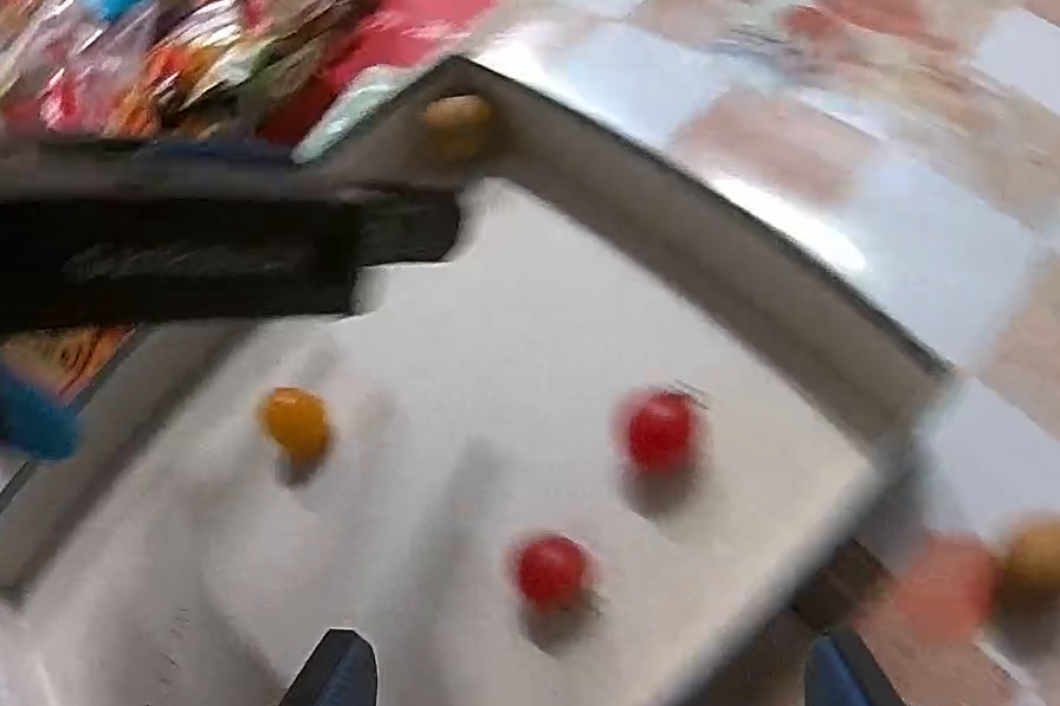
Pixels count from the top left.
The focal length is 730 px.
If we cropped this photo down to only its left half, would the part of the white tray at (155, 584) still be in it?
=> yes
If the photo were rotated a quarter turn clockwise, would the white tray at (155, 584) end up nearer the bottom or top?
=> top
